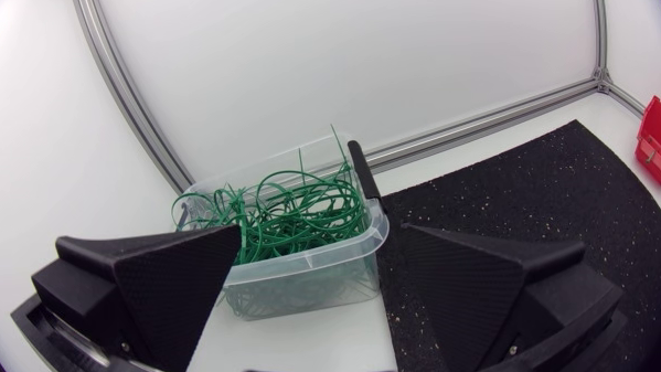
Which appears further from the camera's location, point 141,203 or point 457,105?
point 457,105

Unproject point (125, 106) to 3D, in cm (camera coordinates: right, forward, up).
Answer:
(-40.9, 35.6, 14.9)

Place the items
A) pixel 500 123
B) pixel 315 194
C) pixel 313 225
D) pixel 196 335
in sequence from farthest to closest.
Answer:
pixel 500 123 → pixel 315 194 → pixel 313 225 → pixel 196 335

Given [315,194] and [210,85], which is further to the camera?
[210,85]

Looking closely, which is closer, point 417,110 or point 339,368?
point 339,368

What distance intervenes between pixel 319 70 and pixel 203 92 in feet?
0.751

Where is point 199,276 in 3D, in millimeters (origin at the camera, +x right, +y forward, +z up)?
(-47, 77, -34)

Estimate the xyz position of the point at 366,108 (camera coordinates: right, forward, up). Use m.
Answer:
(0.073, 0.477, 0.152)

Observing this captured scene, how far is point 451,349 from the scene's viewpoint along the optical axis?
0.071m

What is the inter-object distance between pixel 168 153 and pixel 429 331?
565 mm

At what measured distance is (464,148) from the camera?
0.487 m

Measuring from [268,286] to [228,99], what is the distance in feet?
1.141

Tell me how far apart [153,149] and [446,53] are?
634 millimetres

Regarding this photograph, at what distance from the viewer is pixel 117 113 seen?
0.350 metres

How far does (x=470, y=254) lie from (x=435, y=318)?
0.125 ft

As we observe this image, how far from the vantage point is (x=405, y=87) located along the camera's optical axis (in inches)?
17.86

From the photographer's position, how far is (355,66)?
42.0cm

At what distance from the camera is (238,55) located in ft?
1.254

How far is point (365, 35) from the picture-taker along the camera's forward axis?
0.384 metres

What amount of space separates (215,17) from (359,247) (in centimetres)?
42.8

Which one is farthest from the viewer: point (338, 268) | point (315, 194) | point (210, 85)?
point (210, 85)

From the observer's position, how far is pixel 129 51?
12.88 inches

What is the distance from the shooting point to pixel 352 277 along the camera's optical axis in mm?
271
